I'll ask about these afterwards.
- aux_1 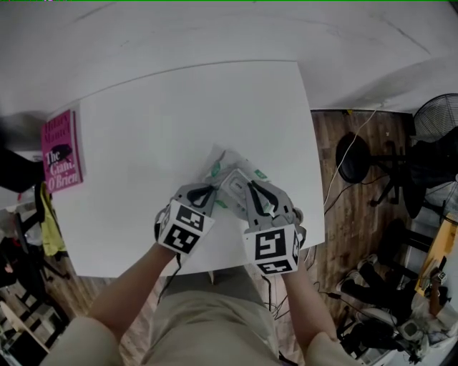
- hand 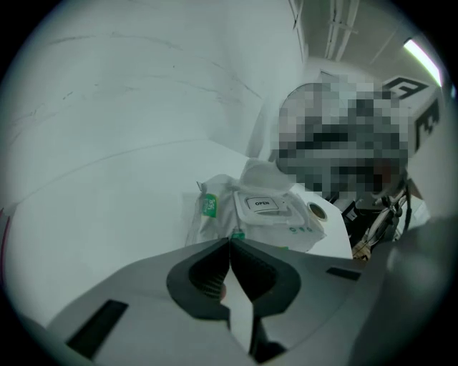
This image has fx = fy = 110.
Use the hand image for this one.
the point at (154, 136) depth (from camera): 29.4 centimeters
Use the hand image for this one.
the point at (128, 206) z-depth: 13.5 centimeters
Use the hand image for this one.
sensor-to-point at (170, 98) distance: 26.2 centimeters
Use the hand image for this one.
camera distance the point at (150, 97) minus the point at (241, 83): -24.0 centimeters
